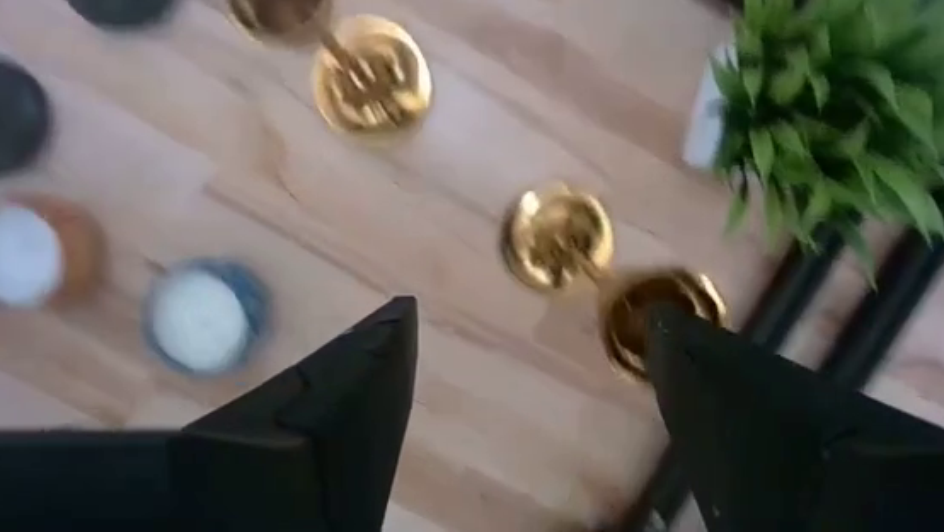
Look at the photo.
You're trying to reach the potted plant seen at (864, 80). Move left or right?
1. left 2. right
2.
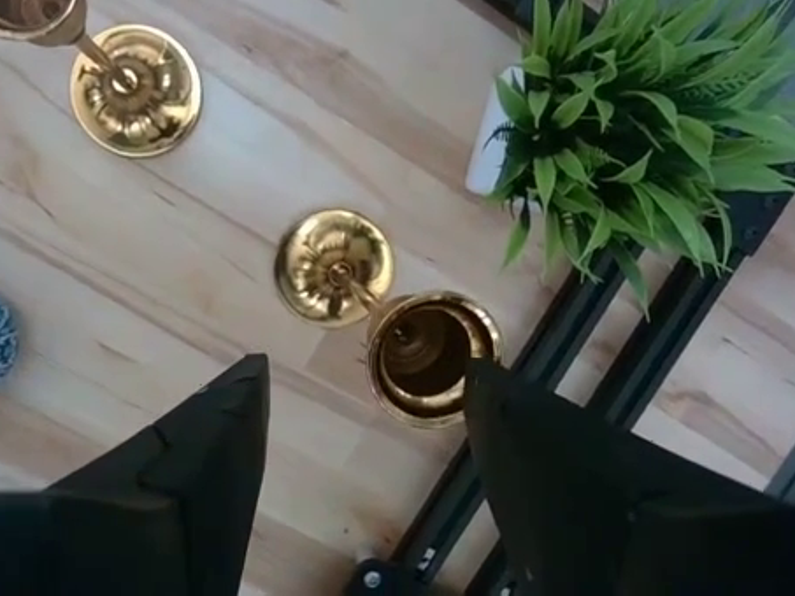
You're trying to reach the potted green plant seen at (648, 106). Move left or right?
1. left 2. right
2.
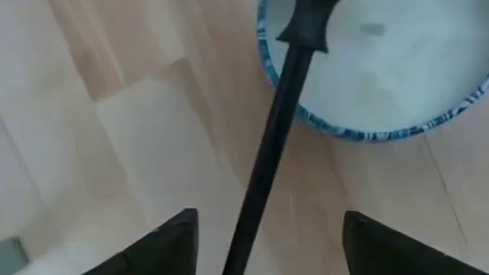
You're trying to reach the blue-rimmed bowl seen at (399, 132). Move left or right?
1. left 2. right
2.
